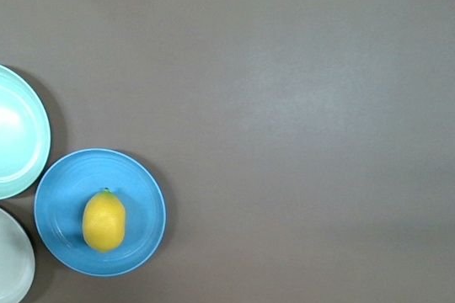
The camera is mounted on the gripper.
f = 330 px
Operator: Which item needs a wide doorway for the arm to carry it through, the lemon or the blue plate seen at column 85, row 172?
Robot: The blue plate
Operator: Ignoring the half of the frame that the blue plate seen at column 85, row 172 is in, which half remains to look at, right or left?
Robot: Right
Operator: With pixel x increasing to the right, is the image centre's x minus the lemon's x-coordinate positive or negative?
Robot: Positive
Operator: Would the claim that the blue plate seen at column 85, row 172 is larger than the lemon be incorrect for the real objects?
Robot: No
